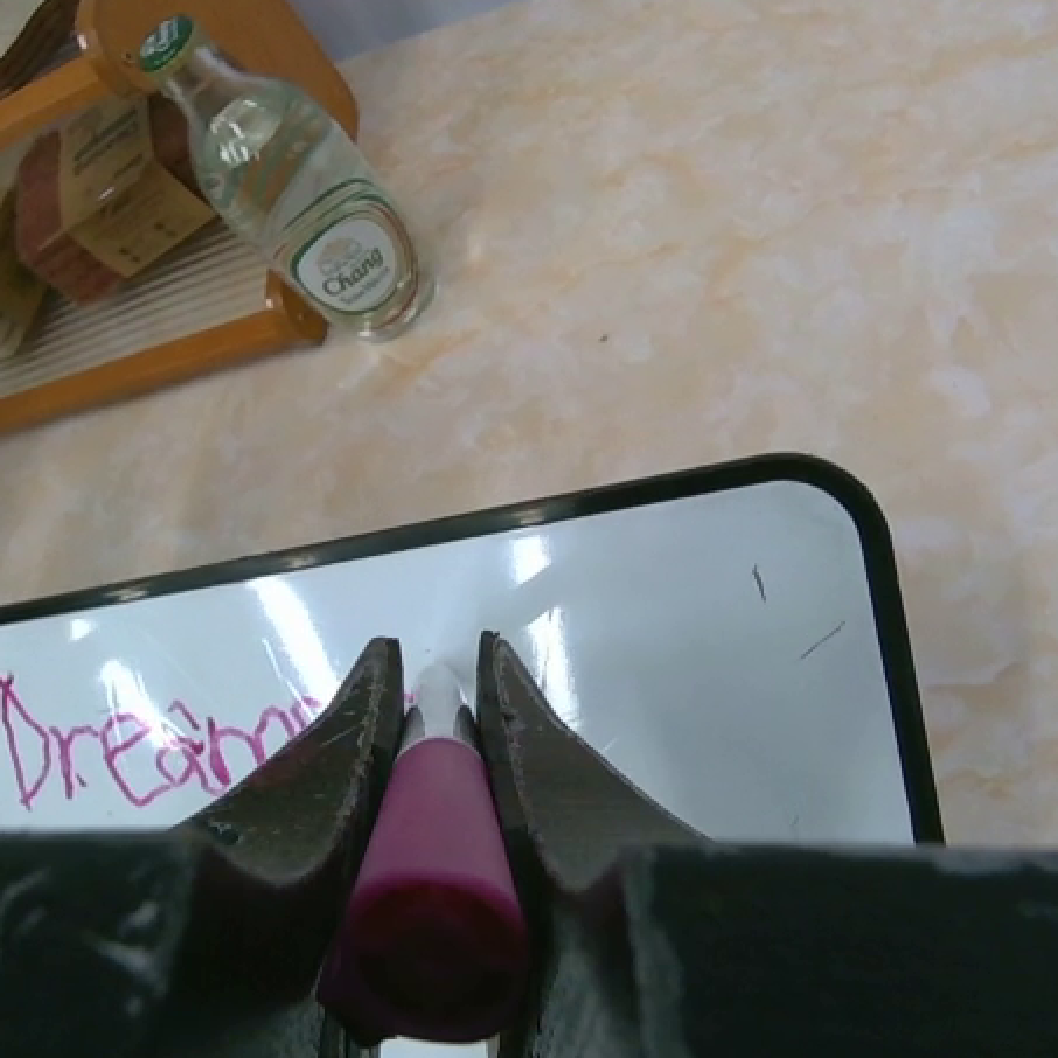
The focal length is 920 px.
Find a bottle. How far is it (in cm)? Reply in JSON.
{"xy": [281, 173], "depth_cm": 38.2}
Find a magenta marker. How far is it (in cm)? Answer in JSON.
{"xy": [428, 958], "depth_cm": 7.1}
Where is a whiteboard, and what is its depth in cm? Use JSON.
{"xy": [701, 617], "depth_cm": 19.6}
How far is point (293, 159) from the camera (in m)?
0.381
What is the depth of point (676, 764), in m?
0.204
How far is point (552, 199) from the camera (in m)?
0.450
